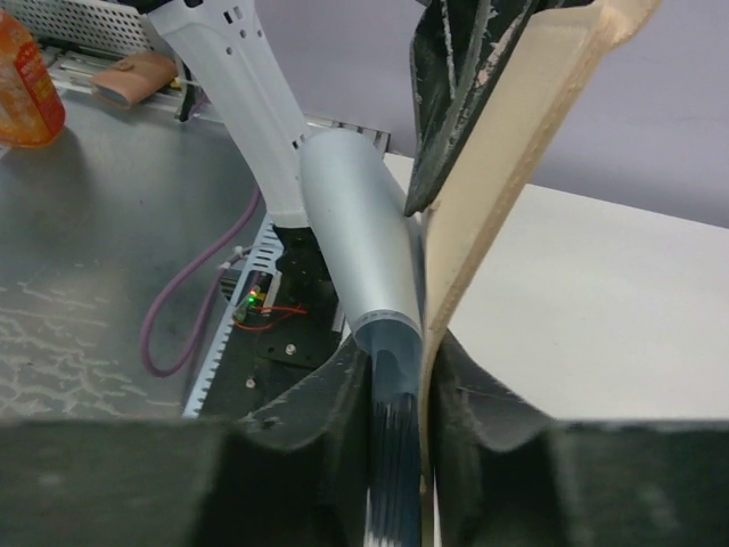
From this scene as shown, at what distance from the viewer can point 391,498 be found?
0.106 m

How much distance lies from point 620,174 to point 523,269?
26.3 cm

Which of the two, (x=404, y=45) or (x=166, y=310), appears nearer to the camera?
(x=166, y=310)

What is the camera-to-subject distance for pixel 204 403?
0.492 m

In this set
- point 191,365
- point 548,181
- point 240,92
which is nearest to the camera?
point 240,92

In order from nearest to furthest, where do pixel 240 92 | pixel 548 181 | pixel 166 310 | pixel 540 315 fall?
pixel 240 92 < pixel 166 310 < pixel 540 315 < pixel 548 181

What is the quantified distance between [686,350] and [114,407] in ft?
2.133

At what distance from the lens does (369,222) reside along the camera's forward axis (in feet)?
0.450

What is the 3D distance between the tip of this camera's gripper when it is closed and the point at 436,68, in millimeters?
89

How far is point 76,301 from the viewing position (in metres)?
0.546

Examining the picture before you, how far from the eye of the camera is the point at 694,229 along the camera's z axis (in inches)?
28.29

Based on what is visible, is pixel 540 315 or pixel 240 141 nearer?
pixel 240 141

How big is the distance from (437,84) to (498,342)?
0.451m

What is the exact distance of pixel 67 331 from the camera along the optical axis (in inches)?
20.68

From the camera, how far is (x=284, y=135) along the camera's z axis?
0.410 meters

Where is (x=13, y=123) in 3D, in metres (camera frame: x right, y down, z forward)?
(-0.422, -0.181, 0.629)

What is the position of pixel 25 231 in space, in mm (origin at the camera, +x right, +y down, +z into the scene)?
(-384, -48, 592)

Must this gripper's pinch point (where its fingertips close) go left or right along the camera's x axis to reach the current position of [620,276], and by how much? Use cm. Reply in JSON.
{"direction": "right", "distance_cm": 34.0}

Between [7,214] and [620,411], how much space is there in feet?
2.420

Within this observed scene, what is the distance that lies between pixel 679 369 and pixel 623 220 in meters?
0.245

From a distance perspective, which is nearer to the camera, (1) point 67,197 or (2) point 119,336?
(2) point 119,336

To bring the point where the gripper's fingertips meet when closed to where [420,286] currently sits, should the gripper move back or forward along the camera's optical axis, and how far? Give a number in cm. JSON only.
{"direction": "back", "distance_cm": 1.8}

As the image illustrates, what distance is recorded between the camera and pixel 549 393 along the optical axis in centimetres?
53.5

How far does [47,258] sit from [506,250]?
0.549m

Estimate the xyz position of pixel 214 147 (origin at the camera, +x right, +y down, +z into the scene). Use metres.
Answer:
(-0.207, -0.176, 0.707)

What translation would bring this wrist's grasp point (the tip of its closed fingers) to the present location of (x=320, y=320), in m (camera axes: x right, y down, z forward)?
(-0.059, 0.035, 0.404)

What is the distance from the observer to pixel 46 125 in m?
0.651
